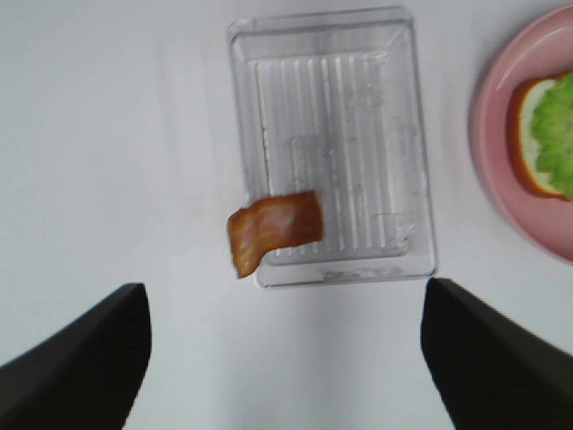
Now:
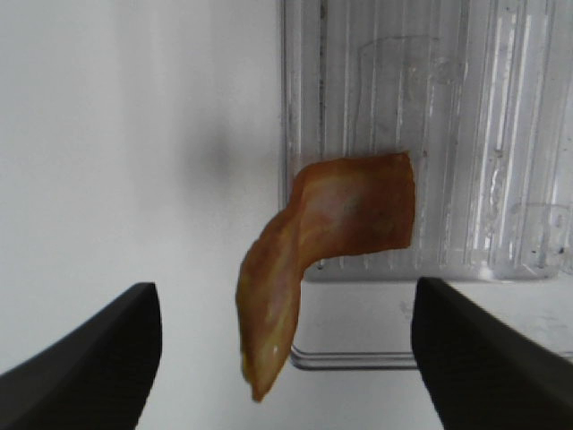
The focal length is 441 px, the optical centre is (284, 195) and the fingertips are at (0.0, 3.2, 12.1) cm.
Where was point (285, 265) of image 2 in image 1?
[249, 229]
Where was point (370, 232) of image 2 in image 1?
[300, 233]
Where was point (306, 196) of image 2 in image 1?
[262, 212]
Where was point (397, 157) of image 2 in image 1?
[309, 193]
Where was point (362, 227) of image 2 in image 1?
[296, 231]
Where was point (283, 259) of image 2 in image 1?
[247, 226]
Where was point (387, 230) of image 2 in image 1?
[309, 231]
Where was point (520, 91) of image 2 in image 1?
[364, 158]
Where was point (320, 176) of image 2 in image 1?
[270, 205]
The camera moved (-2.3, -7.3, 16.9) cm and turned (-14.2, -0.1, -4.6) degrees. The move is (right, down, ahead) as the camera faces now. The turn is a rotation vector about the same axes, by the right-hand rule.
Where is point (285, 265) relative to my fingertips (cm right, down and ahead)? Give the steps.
Same point in image 1: (249, 229)
Lens distortion: small
Corrected for the turn = (249, 229) rotated by (14.2, 0.1, 4.6) degrees = (251, 116)
Disparity in y = 116 - 265 = -149 px
Pixels from centre = 116 - 195 = -79 px
Depth = (focal length * move down - pixels from centre * move ahead) / disparity = (441 * (-7.3) - (-79) * 16.9) / (-149) = (-3219.3 - (-1335.1)) / (-149) = -1884.2 / (-149) = 12.6 cm
Right of the camera = (x - centre x) * depth / focal length = (285 - 284) * 12.6 / 441 = 0.0 cm
Down from the camera = (y - centre y) * depth / focal length = (265 - 195) * 12.6 / 441 = 2.0 cm
From the fingertips = (right, down, depth) - fingertips = (0.0, 2.0, 12.6) - (0.0, 3.2, 12.1) = (0.0, -1.2, 0.5) cm
Between the fingers? maybe
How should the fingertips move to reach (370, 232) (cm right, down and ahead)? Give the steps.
Same point in image 1: (300, 233)
Lens distortion: small
Corrected for the turn = (300, 233) rotated by (14.2, 0.1, 4.6) degrees = (302, 124)
Disparity in y = 124 - 232 = -108 px
Pixels from centre = 124 - 195 = -71 px
Depth = (focal length * move down - pixels from centre * move ahead) / disparity = (441 * (-7.3) - (-71) * 16.9) / (-108) = (-3219.3 - (-1199.9)) / (-108) = -2019.4 / (-108) = 18.7 cm
Right of the camera = (x - centre x) * depth / focal length = (370 - 284) * 18.7 / 441 = 3.6 cm
Down from the camera = (y - centre y) * depth / focal length = (232 - 195) * 18.7 / 441 = 1.6 cm
From the fingertips = (right, down, depth) - fingertips = (3.6, 1.6, 18.7) - (0.0, 3.2, 12.1) = (3.6, -1.6, 6.6) cm
Between the fingers? no
